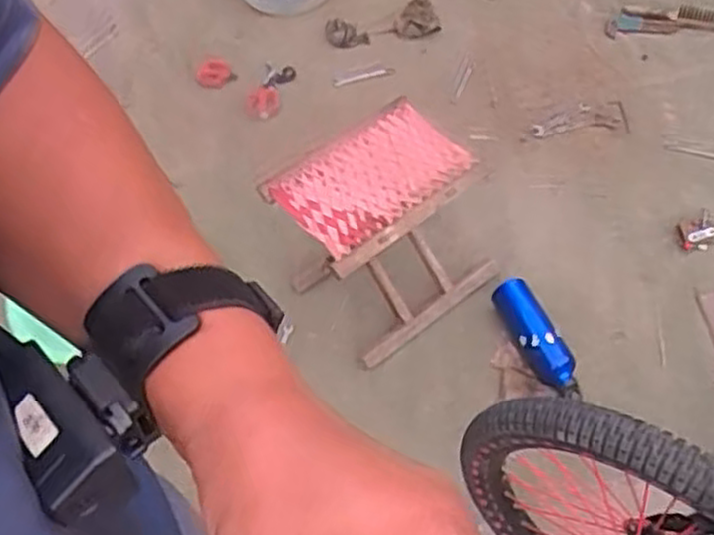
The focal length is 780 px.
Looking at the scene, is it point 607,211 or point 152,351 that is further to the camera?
point 607,211

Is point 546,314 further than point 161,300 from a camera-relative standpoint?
Yes

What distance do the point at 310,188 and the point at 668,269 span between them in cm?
67.3

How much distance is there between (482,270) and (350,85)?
27.22 inches

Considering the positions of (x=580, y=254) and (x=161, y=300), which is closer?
(x=161, y=300)

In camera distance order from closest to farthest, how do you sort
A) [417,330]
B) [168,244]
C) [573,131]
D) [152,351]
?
[152,351]
[168,244]
[417,330]
[573,131]

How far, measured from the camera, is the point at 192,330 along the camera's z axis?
0.935ft

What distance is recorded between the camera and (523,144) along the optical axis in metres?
1.625

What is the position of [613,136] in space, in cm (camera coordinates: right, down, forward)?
(52.9, -26.9, 156.5)

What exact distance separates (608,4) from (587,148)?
0.449 metres

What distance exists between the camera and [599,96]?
64.68 inches

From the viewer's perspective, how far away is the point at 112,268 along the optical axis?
30.8cm

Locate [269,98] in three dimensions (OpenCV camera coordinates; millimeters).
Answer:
(-207, -404, 1876)

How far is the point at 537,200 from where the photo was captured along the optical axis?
154.1 centimetres

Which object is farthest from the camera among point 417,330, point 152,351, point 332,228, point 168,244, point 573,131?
point 573,131

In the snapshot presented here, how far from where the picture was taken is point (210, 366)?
278 mm

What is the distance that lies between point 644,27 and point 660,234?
0.568 metres

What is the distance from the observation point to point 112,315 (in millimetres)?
292

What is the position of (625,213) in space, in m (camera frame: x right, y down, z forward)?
(0.525, -0.105, 1.483)

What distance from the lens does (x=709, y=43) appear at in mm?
1653

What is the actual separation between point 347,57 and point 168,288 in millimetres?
1727

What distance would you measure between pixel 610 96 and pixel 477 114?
0.975 ft

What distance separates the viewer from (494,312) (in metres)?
1.430
